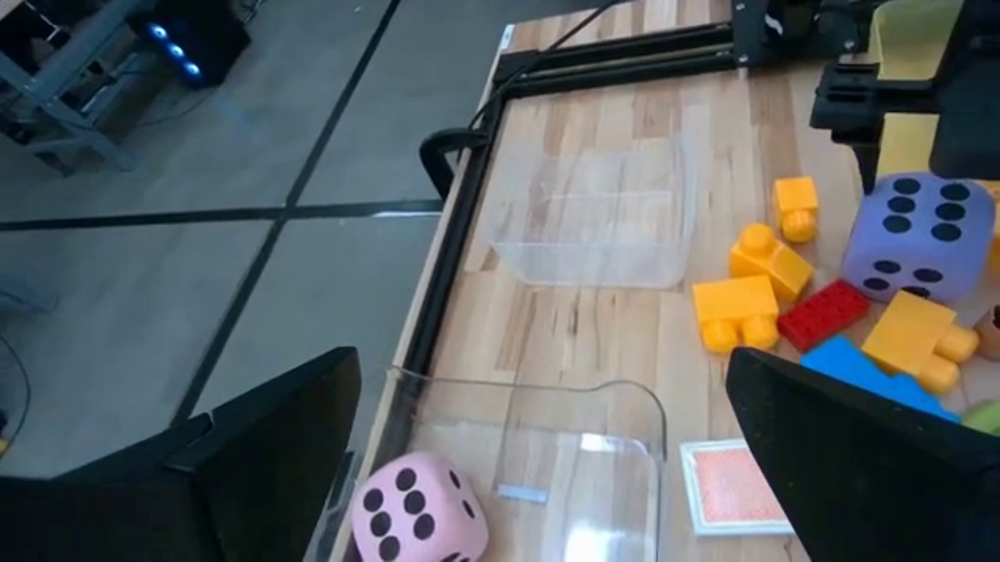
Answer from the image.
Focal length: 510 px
Which way along the image's horizontal axis does the pink die at x=417, y=522 need to go to meet the yellow brick at x=761, y=256? Reply with left or right. -> right
When the purple dotted die at x=922, y=234 is moved to the pink die at x=417, y=522, is the motion up or down in the image? -> down
which way sideways does the purple dotted die at x=922, y=234 need to go in the picture to line up with the gripper? -> left
